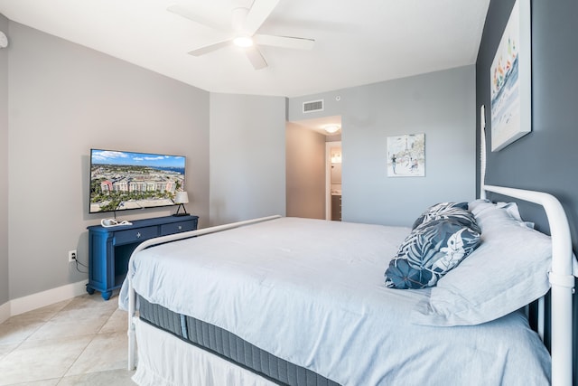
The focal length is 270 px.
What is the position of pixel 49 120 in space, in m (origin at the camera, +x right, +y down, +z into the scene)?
(-2.34, -0.71, 2.65)

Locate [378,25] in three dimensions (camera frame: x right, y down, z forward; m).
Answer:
(0.81, -1.51, 2.46)

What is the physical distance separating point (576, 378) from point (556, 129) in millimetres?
755

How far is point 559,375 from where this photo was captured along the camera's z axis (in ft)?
2.15

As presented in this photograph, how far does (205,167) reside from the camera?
435 cm

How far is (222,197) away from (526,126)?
12.8ft

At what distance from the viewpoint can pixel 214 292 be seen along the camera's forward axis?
1.31 m

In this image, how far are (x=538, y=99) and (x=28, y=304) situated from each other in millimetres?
3968

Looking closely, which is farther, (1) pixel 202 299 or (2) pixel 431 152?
(2) pixel 431 152

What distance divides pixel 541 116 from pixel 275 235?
1.67m

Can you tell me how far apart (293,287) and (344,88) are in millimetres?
3631

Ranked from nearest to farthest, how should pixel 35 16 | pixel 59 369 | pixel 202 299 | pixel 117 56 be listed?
pixel 202 299, pixel 59 369, pixel 35 16, pixel 117 56

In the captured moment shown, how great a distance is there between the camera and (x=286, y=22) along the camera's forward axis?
2430 mm

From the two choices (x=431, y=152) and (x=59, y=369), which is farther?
(x=431, y=152)

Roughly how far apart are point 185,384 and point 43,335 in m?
1.50

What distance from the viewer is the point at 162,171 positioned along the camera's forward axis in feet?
11.6

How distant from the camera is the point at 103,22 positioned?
2.44 metres

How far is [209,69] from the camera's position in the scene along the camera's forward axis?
348 centimetres

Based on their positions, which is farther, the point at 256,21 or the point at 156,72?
the point at 156,72

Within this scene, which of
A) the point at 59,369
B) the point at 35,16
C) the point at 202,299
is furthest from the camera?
the point at 35,16

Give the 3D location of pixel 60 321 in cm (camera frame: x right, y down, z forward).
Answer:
(-197, 110, 234)

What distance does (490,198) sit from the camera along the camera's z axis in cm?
227

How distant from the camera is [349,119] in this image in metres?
4.05
